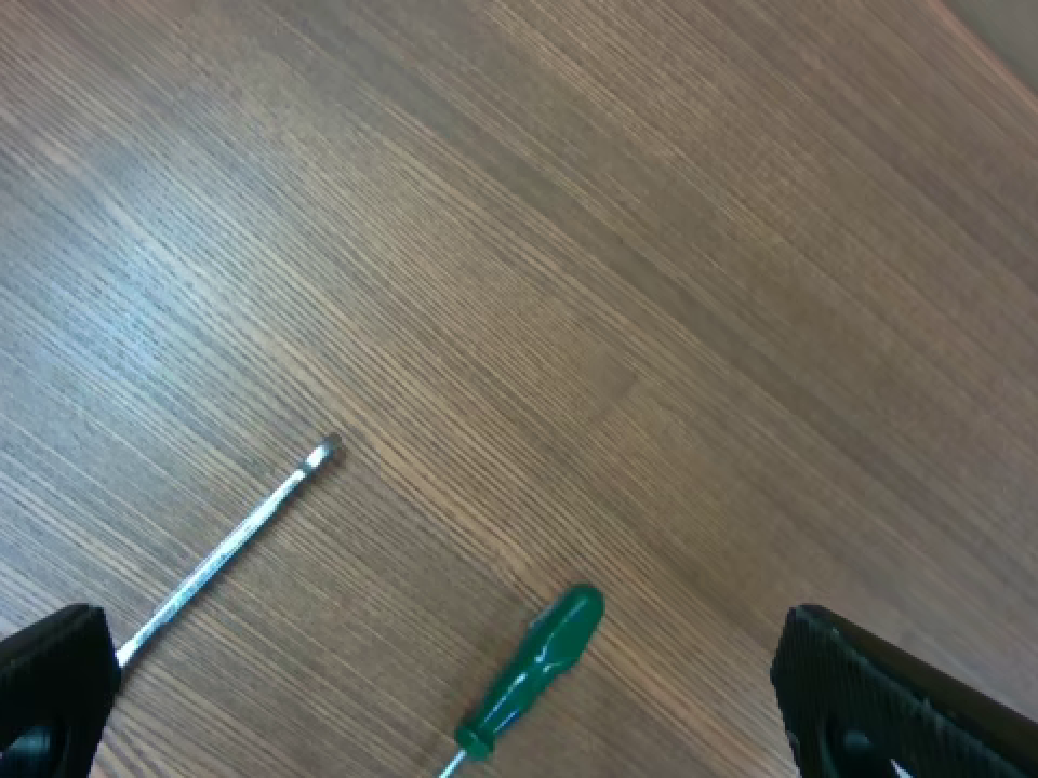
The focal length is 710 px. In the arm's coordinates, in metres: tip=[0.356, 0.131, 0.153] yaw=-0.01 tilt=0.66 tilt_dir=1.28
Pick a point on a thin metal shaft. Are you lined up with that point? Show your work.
Thin metal shaft: pixel (323, 454)
Going straight down, the gripper lands at: (349, 560)
Offset right in the picture ≈ -0.011 m
Offset up in the picture ≈ 0.038 m
Picture right, in the arm's axes = (cos(yaw), sin(yaw)) = (cos(-0.01), sin(-0.01)) = (1.000, -0.010)
Picture up, in the arm's axes = (-sin(yaw), cos(yaw)) = (0.010, 1.000)
Move = offset right × picture right + offset up × picture up = -0.011 × (1.000, -0.010) + 0.038 × (0.010, 1.000) = (-0.011, 0.038) m
Target = tip + move = (0.356, 0.131) + (-0.011, 0.038) = (0.345, 0.169) m
Distance to move = √((-0.011)² + 0.038²) = 0.040 m
Lined up (within 0.02 m)? 0.040 ≥ 0.02, so no
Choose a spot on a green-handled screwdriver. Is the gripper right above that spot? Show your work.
Green-handled screwdriver: pixel (563, 627)
Going straight down, the gripper lands at: (349, 560)
Offset right in the picture ≈ 0.078 m
Offset up in the picture ≈ -0.023 m
Picture right, in the arm's axes = (cos(yaw), sin(yaw)) = (cos(-0.01), sin(-0.01)) = (1.000, -0.010)
Picture up, in the arm's axes = (-sin(yaw), cos(yaw)) = (0.010, 1.000)
Move = offset right × picture right + offset up × picture up = 0.078 × (1.000, -0.010) + (-0.023) × (0.010, 1.000) = (0.078, -0.024) m
Target = tip + move = (0.356, 0.131) + (0.078, -0.024) = (0.434, 0.107) m
Distance to move = √(0.078² + (-0.024)²) = 0.082 m
Lined up (within 0.02 m)? 0.082 ≥ 0.02, so no
